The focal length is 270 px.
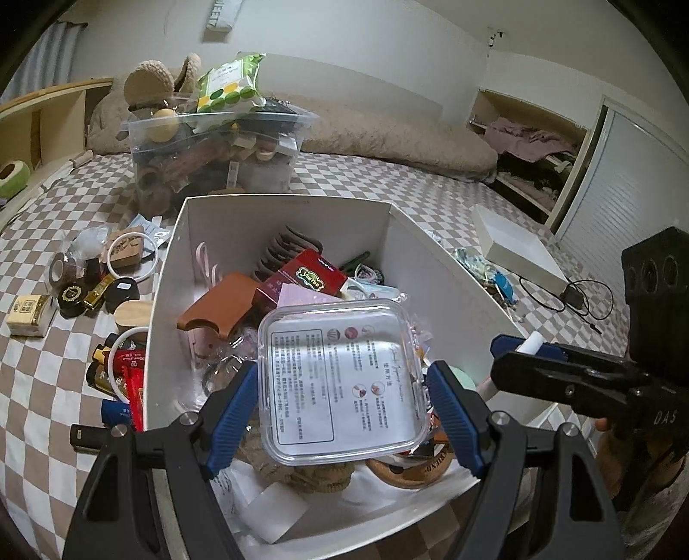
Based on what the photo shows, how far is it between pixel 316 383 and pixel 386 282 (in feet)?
0.900

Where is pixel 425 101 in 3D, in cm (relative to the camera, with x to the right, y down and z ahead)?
(48.0, -111.2, 116.2)

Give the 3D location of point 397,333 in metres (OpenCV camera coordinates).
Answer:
(0.027, 0.018, 0.125)

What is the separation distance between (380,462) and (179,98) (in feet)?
1.855

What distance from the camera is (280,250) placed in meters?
0.284

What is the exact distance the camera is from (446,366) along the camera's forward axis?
10.5 cm

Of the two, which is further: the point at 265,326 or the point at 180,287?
the point at 180,287

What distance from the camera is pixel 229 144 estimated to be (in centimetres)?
38.6

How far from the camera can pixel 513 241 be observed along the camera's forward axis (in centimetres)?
75.0

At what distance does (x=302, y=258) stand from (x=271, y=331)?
0.160 meters

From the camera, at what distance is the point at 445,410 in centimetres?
8.9

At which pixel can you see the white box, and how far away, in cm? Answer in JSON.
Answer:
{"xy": [284, 216], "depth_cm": 29.4}

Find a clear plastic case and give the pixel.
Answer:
[342, 379]

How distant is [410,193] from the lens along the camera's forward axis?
0.783 meters

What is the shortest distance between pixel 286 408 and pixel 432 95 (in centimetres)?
168.0

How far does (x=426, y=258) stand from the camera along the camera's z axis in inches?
11.44

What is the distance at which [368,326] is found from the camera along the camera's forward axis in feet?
0.413

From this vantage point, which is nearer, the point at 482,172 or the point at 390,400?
the point at 390,400

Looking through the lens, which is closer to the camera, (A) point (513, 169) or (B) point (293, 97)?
(B) point (293, 97)
